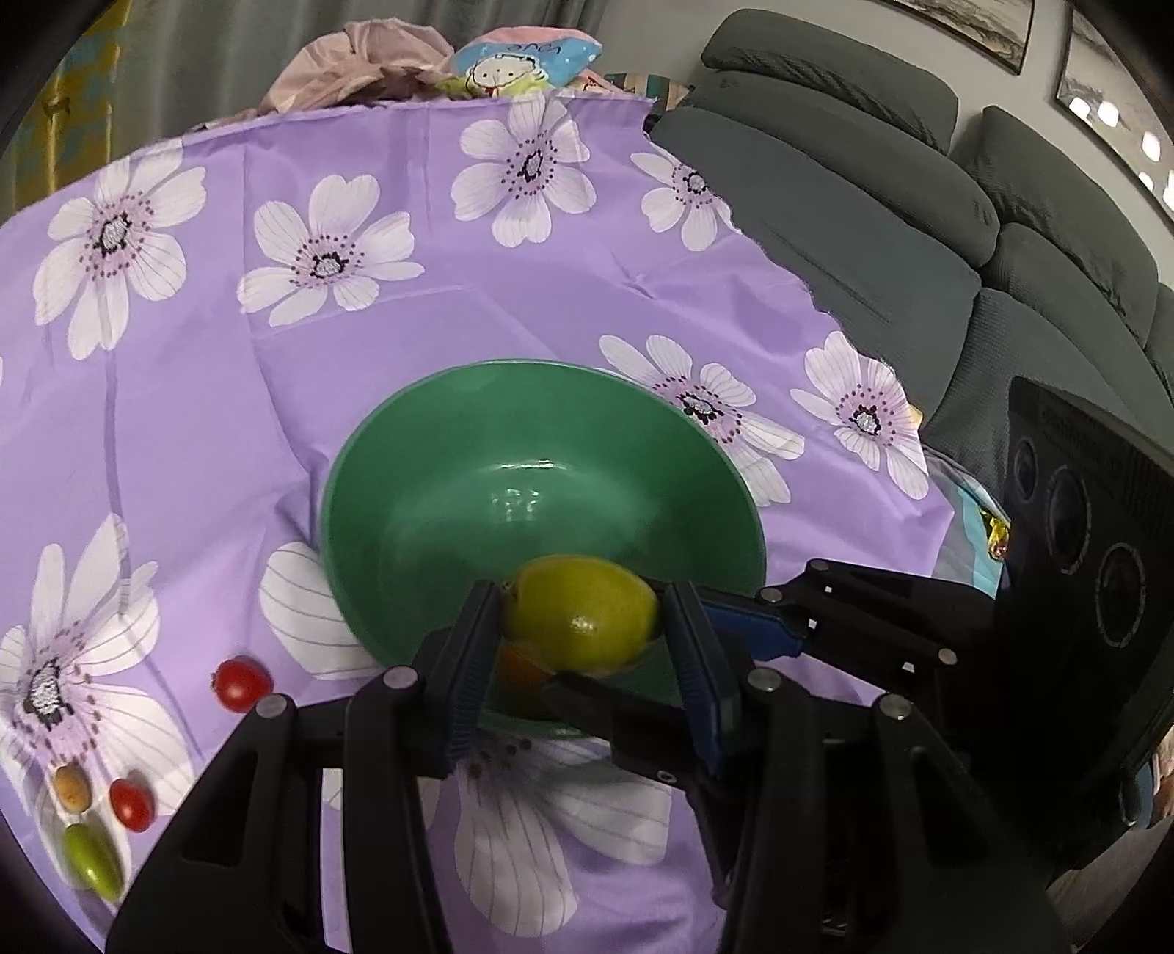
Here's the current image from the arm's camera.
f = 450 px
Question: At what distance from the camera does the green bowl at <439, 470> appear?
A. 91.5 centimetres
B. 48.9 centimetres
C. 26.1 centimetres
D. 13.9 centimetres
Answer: C.

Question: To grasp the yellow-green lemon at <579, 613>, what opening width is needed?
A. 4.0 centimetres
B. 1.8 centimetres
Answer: A.

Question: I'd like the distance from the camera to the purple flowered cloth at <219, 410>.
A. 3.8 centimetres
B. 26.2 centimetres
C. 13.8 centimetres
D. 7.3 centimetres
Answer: B.

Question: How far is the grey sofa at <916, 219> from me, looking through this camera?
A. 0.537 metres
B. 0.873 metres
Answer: A.

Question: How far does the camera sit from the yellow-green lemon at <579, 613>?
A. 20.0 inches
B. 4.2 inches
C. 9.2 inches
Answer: B.

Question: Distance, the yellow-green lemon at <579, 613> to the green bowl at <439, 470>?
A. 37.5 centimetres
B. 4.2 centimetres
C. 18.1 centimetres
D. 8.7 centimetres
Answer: C.

